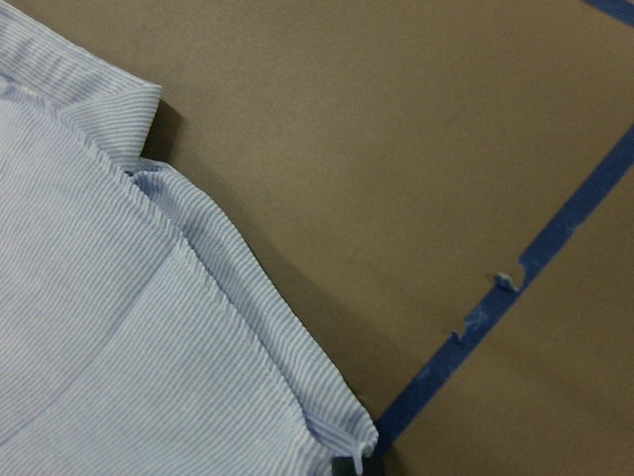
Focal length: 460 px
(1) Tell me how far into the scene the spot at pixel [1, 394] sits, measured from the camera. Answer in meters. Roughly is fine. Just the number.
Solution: 0.21
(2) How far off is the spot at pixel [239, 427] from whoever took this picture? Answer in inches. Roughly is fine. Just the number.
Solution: 7
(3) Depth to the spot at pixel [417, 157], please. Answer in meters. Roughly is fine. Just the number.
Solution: 0.21
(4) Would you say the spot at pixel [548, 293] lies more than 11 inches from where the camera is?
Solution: No
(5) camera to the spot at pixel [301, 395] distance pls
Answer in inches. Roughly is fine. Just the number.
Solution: 7
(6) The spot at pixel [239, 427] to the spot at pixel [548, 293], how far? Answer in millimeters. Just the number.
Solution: 131
